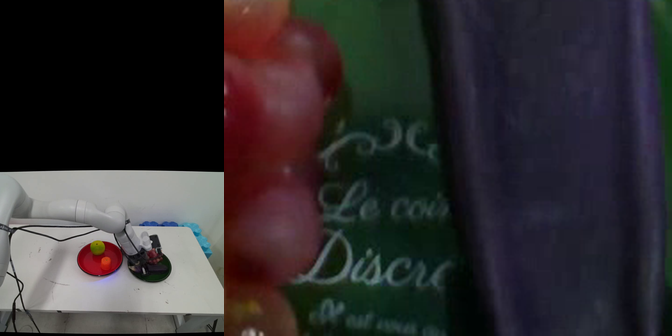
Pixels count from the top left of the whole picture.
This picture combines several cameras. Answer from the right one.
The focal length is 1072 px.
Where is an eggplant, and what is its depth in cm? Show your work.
Location: (550, 97)
Edges: (442, 142), (658, 122)
Span in pixels = √((658 - 442)² + (142 - 122)²) = 217 px
Actual span ≈ 3.4 cm
Depth = focal length · actual span / span in pixels = 1072 · 3.4 / 217 = 16.8 cm
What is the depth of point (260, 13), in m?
0.179
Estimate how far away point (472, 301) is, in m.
0.175
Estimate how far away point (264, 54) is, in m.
0.179
